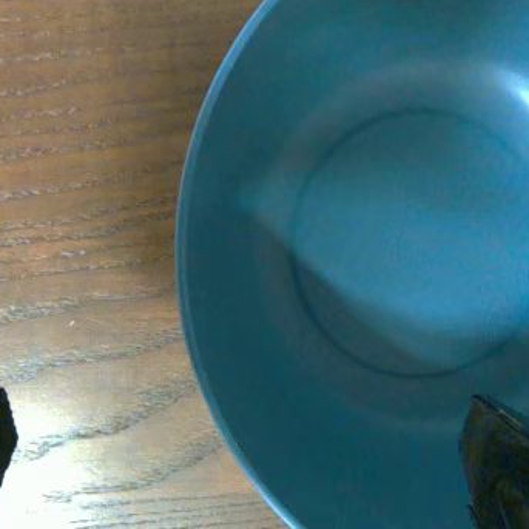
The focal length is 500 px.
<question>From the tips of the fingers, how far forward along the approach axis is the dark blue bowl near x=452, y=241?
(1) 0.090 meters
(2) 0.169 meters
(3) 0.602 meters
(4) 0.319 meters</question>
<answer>1</answer>
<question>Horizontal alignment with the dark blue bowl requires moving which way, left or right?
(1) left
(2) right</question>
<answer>2</answer>
